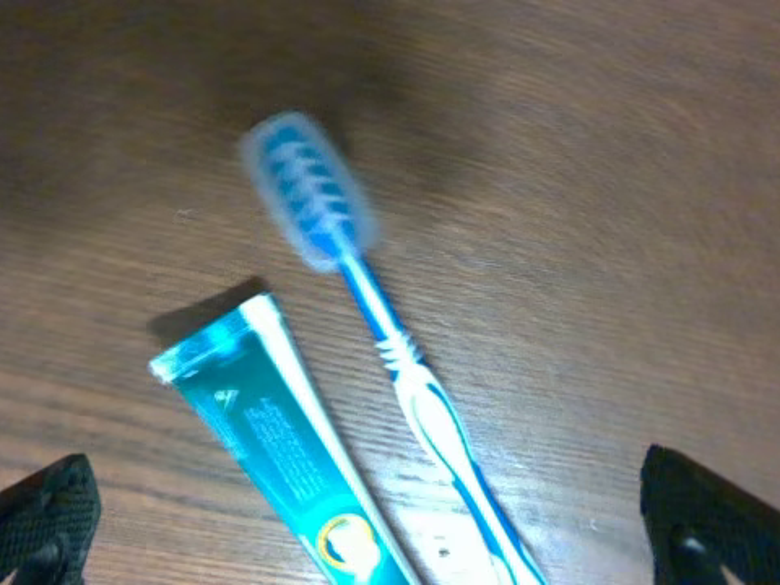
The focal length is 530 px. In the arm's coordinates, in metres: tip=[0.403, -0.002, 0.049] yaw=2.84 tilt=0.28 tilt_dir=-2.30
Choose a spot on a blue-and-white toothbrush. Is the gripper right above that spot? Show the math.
Blue-and-white toothbrush: at (309, 189)
Spot straight below the gripper: (326, 378)
Gap right in the image ≈ -0.006 m
Gap up in the image ≈ 0.052 m
Image right, in the arm's axes = (cos(yaw), sin(yaw)) = (cos(2.84), sin(2.84)) = (-0.955, 0.297)
Image up, in the arm's axes = (-sin(yaw), cos(yaw)) = (-0.297, -0.955)
Move = gap right × image right + gap up × image up = -0.006 × (-0.955, 0.297) + 0.052 × (-0.297, -0.955) = (-0.010, -0.051) m
Goal = tip + move = (0.403, -0.002) + (-0.010, -0.051) = (0.393, -0.053) m
Length of the move = √((-0.010)² + (-0.051)²) = 0.052 m
Lined up (within 0.02 m)? 0.052 ≥ 0.02, so no
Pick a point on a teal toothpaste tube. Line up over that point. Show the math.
Teal toothpaste tube: at (233, 368)
Spot straight below the gripper: (326, 378)
Gap right in the image ≈ -0.025 m
Gap up in the image ≈ 0.006 m
Image right, in the arm's axes = (cos(yaw), sin(yaw)) = (cos(2.84), sin(2.84)) = (-0.955, 0.297)
Image up, in the arm's axes = (-sin(yaw), cos(yaw)) = (-0.297, -0.955)
Move = gap right × image right + gap up × image up = -0.025 × (-0.955, 0.297) + 0.006 × (-0.297, -0.955) = (0.022, -0.013) m
Goal = tip + move = (0.403, -0.002) + (0.022, -0.013) = (0.425, -0.015) m
Length of the move = √(0.022² + (-0.013)²) = 0.026 m
Lined up to begin with (within 0.02 m)? 0.026 ≥ 0.02, so no
